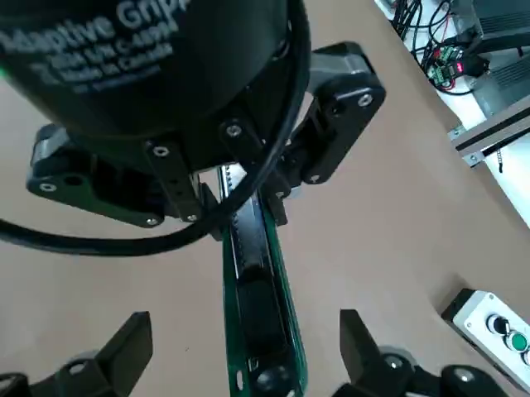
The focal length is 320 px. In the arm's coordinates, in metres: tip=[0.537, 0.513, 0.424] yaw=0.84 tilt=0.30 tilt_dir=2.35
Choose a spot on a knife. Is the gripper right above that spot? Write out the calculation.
Knife: at (257, 314)
Going straight down, the gripper lands at: (248, 312)
Offset right in the picture ≈ 0.005 m
Offset up in the picture ≈ 0.002 m
Picture right, in the arm's axes = (cos(yaw), sin(yaw)) = (cos(0.84), sin(0.84)) = (0.667, 0.745)
Picture up, in the arm's axes = (-sin(yaw), cos(yaw)) = (-0.745, 0.667)
Move = offset right · picture right + offset up · picture up = 0.005 · (0.667, 0.745) + 0.002 · (-0.745, 0.667) = (0.002, 0.005) m
Target = tip + move = (0.537, 0.513) + (0.002, 0.005) = (0.539, 0.518) m
Length of the move = √(0.002² + 0.005²) = 0.005 m
Lined up (within 0.02 m)? 0.005 < 0.02, so yes
